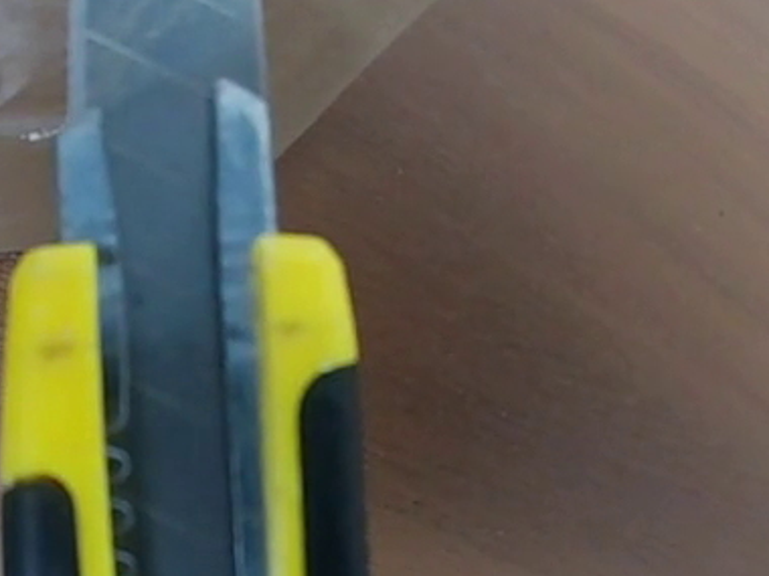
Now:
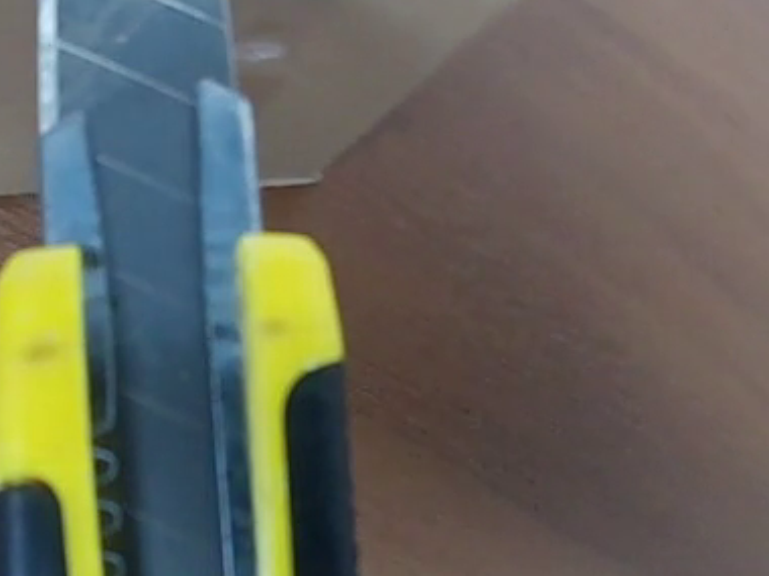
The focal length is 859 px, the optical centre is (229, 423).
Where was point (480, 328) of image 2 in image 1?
[471, 379]
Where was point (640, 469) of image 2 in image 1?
[648, 513]
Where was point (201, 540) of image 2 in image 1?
moved
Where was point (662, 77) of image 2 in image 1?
[653, 71]
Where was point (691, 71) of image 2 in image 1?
[682, 61]
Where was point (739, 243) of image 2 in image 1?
[743, 250]
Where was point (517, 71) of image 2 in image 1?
[496, 77]
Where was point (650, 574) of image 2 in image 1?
out of view
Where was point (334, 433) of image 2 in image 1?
on the gripper
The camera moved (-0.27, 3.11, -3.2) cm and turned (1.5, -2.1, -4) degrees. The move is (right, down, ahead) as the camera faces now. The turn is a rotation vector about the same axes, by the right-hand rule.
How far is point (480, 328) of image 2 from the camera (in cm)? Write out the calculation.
Same point in image 1: (471, 379)
Lens distortion: too large to triangulate
Estimated depth: about 28.4 cm
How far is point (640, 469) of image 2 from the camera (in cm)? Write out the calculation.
Same point in image 1: (648, 513)
Lens distortion: too large to triangulate
Estimated depth: about 29.5 cm
